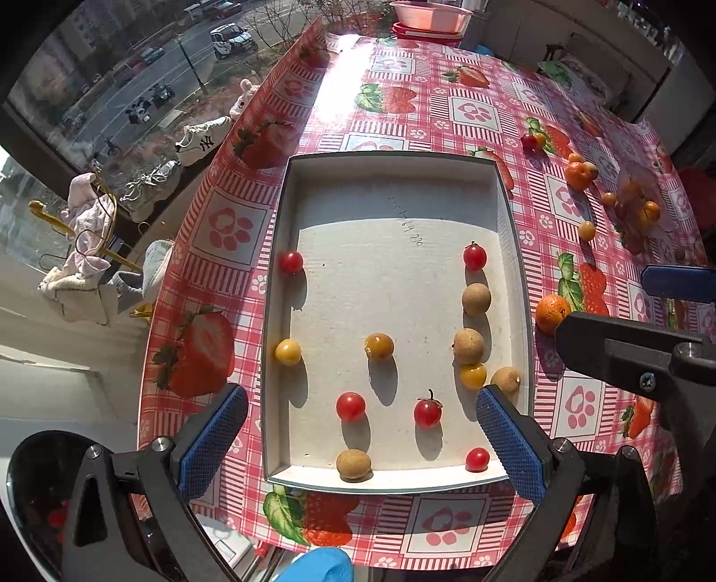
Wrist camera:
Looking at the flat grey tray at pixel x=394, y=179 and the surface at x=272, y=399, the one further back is the flat grey tray at pixel x=394, y=179.
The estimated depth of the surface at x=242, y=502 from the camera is 19 centimeters.
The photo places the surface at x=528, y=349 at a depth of 19 centimeters.
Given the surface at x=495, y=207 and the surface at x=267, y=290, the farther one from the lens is the surface at x=495, y=207.
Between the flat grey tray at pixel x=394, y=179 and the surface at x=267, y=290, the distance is 16 centimeters.
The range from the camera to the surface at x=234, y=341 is 23 centimeters.
